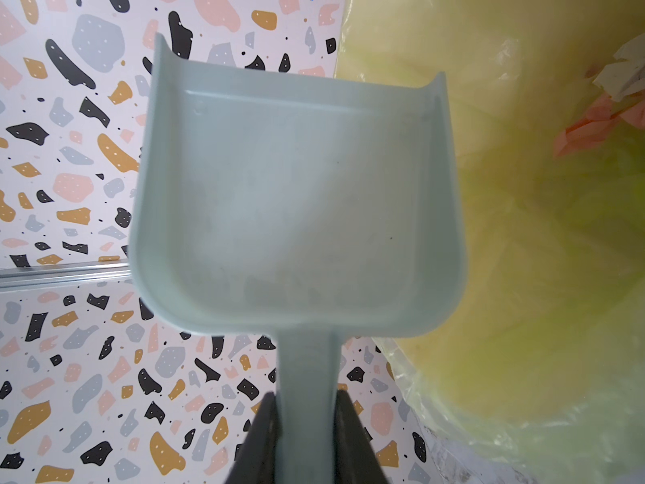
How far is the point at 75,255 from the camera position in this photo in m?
0.528

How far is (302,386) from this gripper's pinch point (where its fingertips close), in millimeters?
18

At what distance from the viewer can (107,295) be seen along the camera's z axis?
0.555m

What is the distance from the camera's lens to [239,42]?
384 millimetres

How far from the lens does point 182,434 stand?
465 millimetres

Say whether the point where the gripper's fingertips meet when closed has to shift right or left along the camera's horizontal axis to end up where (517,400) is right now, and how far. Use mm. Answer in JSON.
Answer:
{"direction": "right", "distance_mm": 77}

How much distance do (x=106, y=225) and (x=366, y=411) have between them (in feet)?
2.115

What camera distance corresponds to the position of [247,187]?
117 millimetres

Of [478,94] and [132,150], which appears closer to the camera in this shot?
[478,94]

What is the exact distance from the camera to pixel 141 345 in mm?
524

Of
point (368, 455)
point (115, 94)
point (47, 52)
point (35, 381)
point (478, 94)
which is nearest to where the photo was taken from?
point (368, 455)

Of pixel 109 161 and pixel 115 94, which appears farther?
pixel 109 161

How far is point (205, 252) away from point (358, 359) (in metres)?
0.613

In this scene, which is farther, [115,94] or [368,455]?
[115,94]

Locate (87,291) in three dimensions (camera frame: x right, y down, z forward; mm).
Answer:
(-510, 100, 545)

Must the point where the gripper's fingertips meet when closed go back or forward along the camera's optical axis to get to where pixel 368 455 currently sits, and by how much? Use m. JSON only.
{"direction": "back", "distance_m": 0.026}

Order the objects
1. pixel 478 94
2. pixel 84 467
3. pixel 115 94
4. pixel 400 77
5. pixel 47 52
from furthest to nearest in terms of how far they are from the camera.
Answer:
1. pixel 84 467
2. pixel 115 94
3. pixel 47 52
4. pixel 478 94
5. pixel 400 77

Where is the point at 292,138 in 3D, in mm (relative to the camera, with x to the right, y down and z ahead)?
(-14, -43, 124)

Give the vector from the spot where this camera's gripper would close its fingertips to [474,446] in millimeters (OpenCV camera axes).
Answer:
(68, 21, 18)

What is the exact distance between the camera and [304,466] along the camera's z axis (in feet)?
0.248

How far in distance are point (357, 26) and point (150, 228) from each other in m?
0.183

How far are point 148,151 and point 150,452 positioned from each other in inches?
22.04

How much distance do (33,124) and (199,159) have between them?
17.59 inches

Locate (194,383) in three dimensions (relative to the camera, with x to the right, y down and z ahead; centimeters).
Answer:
(-25.9, 26.7, 51.7)

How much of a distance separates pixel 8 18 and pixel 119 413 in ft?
1.808

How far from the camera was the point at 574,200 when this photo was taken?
0.286m

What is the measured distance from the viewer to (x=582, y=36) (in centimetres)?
23.1
